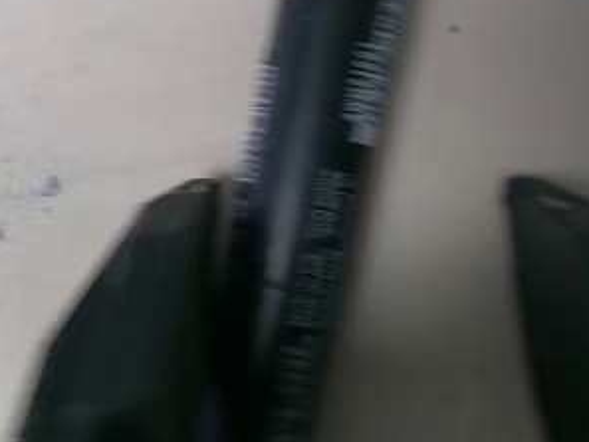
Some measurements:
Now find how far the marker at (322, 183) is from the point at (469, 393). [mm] 42 mm
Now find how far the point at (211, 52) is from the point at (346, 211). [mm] 36 mm
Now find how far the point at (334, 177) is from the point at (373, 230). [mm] 15 mm
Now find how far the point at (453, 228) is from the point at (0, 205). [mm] 74 mm
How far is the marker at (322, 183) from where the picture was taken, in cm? 11.4 cm
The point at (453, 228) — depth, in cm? 12.5 cm
